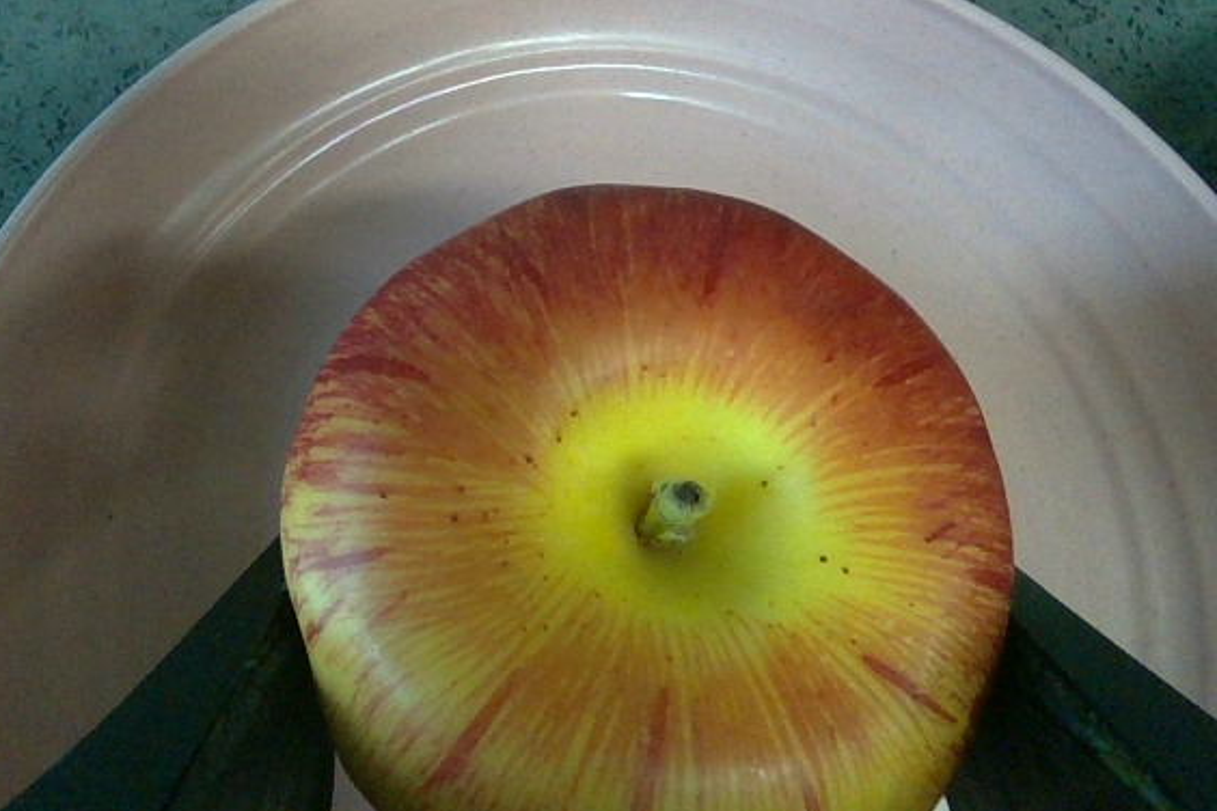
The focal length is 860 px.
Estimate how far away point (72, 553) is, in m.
0.12
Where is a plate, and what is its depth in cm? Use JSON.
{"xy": [78, 492], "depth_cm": 12.0}
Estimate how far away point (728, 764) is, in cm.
6.2
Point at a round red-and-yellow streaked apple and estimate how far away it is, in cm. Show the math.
Pixel: (648, 525)
Edges: (281, 514), (1006, 514)
Apparent span = 1006 - 281 = 725 px
Actual span ≈ 6.3 cm
Distance = focal length × actual span / apparent span = 860 × 6.3 / 725 = 7.5 cm
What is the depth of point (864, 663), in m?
0.07
